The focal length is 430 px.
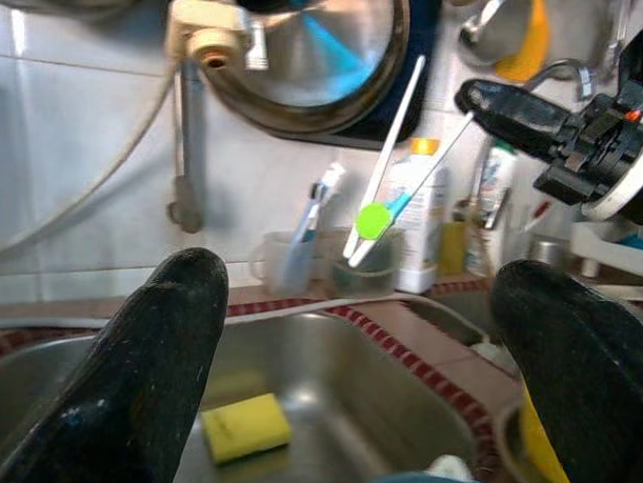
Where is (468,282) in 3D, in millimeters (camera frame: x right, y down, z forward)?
(251, 70, 714)

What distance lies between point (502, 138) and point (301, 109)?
28.8 cm

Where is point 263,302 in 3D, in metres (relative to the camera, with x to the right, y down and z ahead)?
(-0.077, 0.081, 0.564)

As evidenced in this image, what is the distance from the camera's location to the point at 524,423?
0.275m

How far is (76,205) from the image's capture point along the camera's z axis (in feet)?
1.591

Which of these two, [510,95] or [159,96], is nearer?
[510,95]

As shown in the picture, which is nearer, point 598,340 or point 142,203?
point 598,340

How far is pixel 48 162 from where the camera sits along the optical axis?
0.479m

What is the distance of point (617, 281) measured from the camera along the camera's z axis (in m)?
0.739

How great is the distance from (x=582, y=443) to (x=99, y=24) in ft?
1.860

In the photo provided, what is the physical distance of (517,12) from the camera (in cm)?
60.9

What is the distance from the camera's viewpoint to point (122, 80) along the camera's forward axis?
0.492 m

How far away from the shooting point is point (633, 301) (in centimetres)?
67.4

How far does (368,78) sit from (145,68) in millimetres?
265

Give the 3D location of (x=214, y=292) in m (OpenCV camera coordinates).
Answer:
(-0.023, 0.011, 0.093)

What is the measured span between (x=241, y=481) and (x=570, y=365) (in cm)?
48.5

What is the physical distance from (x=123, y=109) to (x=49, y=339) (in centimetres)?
26.7

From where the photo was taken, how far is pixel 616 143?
0.820 feet

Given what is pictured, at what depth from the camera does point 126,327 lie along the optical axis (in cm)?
6.6

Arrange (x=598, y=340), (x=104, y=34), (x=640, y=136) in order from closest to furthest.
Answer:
(x=598, y=340) < (x=640, y=136) < (x=104, y=34)

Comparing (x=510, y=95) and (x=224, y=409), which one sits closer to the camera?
(x=510, y=95)

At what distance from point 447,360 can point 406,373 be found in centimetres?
4.6

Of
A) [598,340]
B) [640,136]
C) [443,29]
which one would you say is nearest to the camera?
[598,340]
